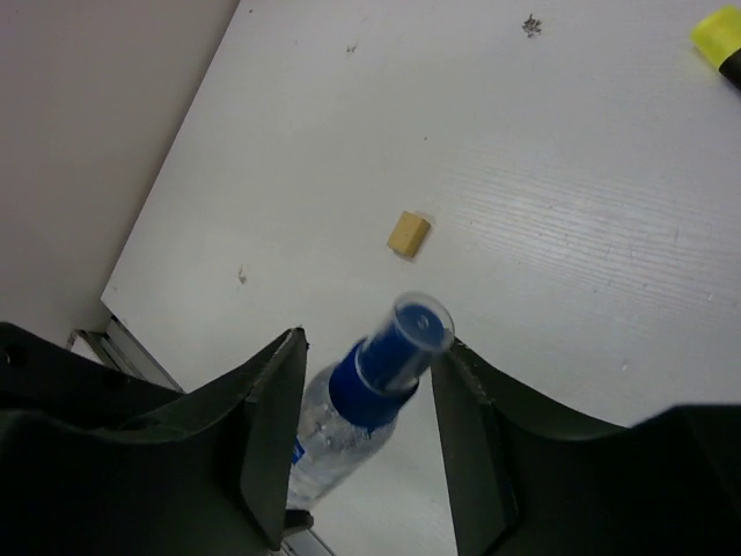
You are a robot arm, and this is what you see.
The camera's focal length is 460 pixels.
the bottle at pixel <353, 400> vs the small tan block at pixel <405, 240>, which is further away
the small tan block
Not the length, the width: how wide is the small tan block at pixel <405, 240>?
2.6cm
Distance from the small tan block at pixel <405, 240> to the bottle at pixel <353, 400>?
24.4cm
